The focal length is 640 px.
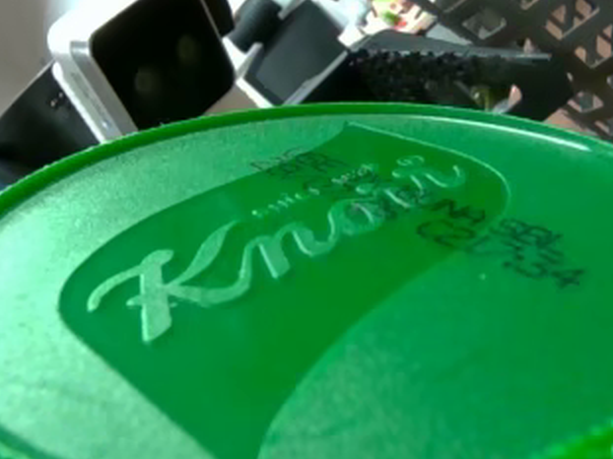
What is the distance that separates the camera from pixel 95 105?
0.206 m

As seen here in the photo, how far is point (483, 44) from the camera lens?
305mm

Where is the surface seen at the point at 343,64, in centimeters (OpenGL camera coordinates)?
(1.4, 6.1, -23.4)

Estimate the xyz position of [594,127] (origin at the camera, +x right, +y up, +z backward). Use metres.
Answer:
(0.153, 0.054, -0.327)

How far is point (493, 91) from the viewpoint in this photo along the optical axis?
0.202 m

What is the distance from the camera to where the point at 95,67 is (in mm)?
192

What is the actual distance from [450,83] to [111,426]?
183 millimetres

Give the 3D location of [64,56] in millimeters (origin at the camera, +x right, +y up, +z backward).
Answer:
(-72, 52, -194)

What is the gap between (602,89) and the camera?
0.990 feet

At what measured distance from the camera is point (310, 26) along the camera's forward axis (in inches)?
88.74

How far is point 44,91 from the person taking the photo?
10.07 inches

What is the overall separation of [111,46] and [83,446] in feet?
0.538

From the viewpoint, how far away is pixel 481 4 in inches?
11.35

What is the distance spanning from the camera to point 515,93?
19.7 cm
